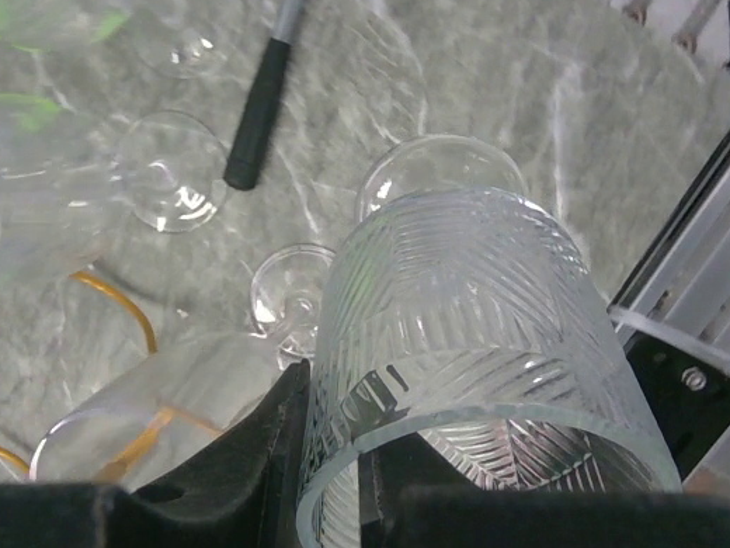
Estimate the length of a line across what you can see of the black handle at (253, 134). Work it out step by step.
True size ≈ 8.0 cm
Edge pixels: (236, 189), (283, 43)
Size in the image = √((283 - 236)² + (189 - 43)²) = 153 px
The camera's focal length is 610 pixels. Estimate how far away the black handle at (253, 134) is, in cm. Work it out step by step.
Distance from the camera = focal length · true size / size in the image = 610 · 8.0 / 153 = 31.9 cm
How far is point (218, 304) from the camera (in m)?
0.368
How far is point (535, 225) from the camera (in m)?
0.141
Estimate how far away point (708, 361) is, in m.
0.326
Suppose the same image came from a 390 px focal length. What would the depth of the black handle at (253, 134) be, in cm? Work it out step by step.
Distance from the camera = focal length · true size / size in the image = 390 · 8.0 / 153 = 20.4 cm
